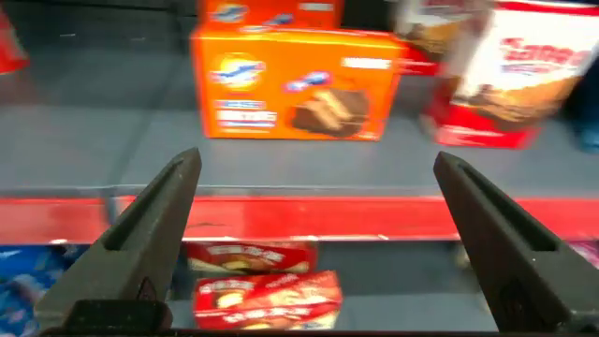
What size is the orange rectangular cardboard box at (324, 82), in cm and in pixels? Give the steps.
True span ~ 19.1 cm
Edge pixels: (197, 80), (396, 84)
Span in pixels = sqrt((396 - 197)**2 + (84 - 80)**2) = 199 px
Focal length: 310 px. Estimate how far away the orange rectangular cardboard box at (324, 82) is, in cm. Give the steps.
Depth = focal length * true span / span in pixels = 310 * 19.1 / 199 = 29.8 cm
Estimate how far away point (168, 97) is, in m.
0.375
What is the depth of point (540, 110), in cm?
31.3
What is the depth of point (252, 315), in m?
0.540
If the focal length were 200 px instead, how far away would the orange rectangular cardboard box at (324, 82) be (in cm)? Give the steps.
Depth = focal length * true span / span in pixels = 200 * 19.1 / 199 = 19.2 cm
